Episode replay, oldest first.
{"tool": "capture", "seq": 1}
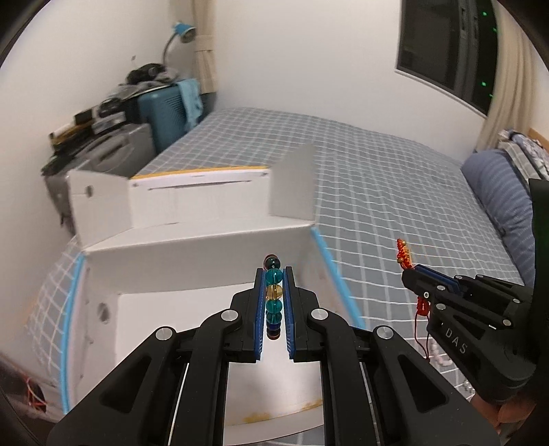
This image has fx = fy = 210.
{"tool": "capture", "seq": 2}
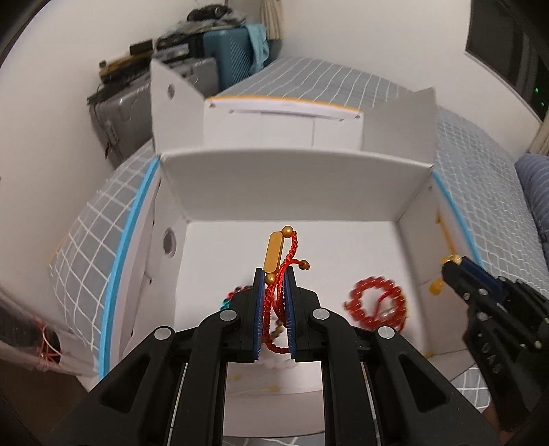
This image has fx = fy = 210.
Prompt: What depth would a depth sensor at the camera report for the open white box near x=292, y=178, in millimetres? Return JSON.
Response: {"estimate_mm": 227}

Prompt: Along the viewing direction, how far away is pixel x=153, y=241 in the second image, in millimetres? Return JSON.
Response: {"estimate_mm": 182}

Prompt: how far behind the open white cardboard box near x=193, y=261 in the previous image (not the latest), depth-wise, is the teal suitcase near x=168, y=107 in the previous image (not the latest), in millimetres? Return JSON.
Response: {"estimate_mm": 446}

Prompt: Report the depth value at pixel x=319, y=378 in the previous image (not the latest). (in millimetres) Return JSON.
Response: {"estimate_mm": 230}

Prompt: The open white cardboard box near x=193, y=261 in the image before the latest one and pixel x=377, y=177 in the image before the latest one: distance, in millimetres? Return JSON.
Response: {"estimate_mm": 691}

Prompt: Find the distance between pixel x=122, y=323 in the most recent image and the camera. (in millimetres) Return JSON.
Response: {"estimate_mm": 112}

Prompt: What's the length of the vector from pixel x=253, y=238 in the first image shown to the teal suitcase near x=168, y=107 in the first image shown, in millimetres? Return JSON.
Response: {"estimate_mm": 805}

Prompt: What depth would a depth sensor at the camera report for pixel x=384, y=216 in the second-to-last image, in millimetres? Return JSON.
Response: {"estimate_mm": 524}

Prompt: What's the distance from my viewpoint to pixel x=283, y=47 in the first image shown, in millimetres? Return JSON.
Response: {"estimate_mm": 786}

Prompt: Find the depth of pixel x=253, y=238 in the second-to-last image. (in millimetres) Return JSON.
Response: {"estimate_mm": 266}

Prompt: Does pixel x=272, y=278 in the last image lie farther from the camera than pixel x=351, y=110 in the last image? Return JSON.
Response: {"estimate": false}

